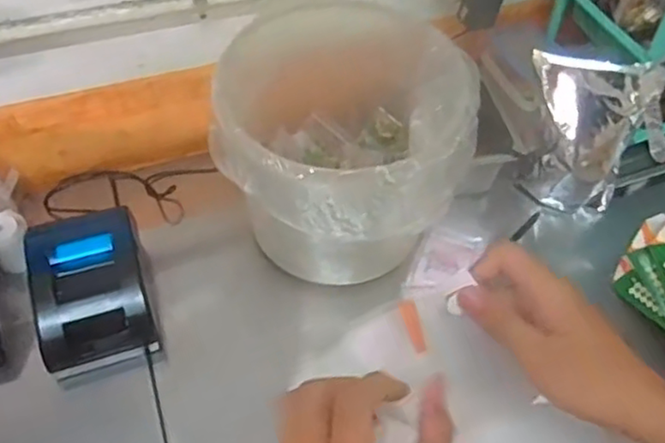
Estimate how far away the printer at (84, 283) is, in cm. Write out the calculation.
Endpoints: (70, 217), (105, 368)
Actual size ~ 17.2 cm
Size in pixels = sqrt((105 - 70)**2 + (368 - 217)**2) = 155 px
Focal length ~ 640 px
Distance = focal length * actual size / size in pixels = 640 * 17.2 / 155 = 71.0 cm
